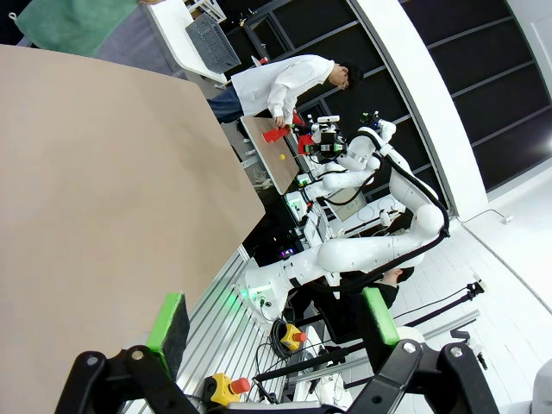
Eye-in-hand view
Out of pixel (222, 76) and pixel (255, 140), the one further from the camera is pixel (255, 140).
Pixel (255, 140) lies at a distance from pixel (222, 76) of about 22.0 inches.
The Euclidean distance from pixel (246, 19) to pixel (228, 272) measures 137.9 inches.
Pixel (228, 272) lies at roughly 40.8 inches from the camera.
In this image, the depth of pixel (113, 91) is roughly 24.0 inches.
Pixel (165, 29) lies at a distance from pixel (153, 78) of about 18.7 inches.
